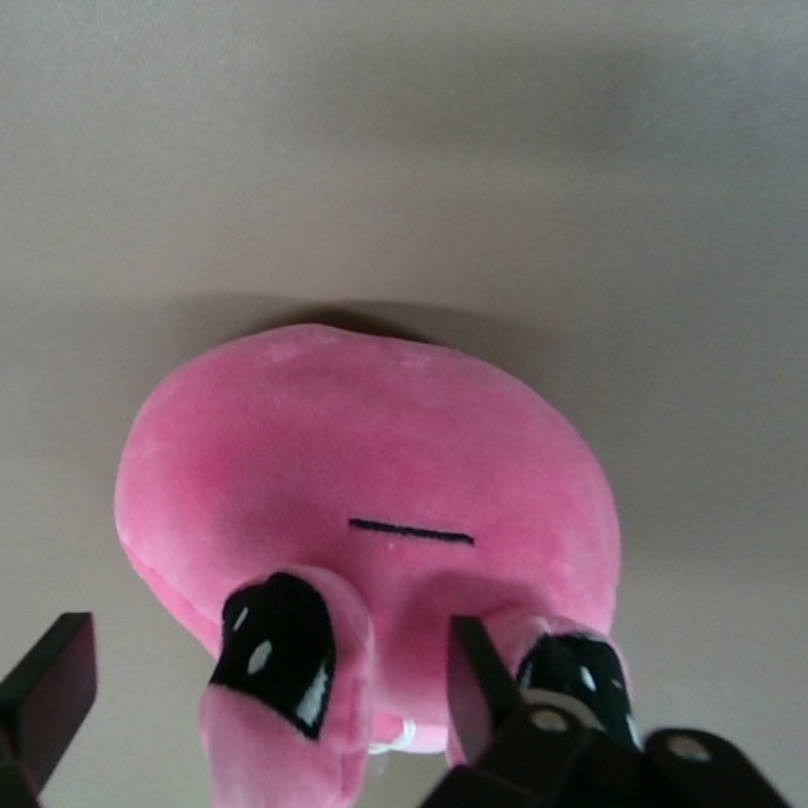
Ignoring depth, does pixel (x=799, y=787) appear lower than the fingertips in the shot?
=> yes
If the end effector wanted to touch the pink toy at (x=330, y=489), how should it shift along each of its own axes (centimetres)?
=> 1.6 to the right / 3.7 up / 3.0 forward
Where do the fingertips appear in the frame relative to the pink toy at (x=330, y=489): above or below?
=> below
